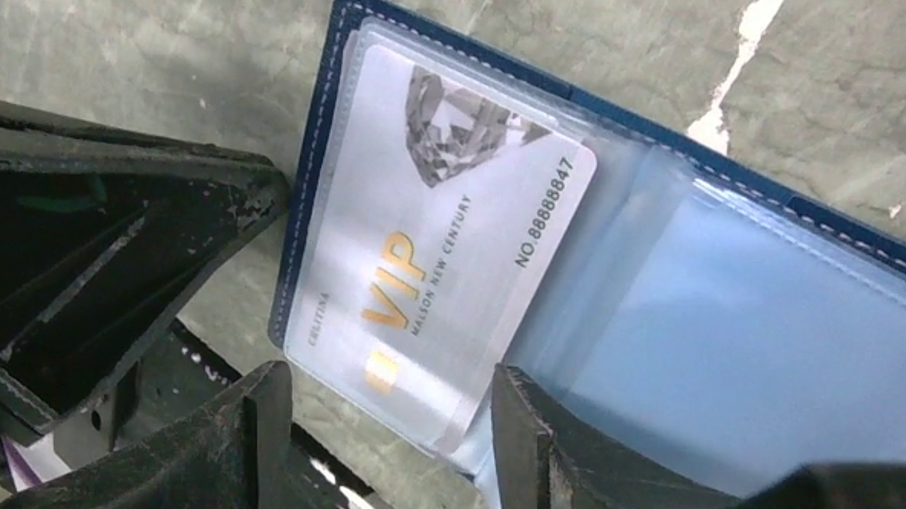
### Tell me how far the end effector's fingertips are from the card holder at [762, 341]. [centimeters]
7.5cm

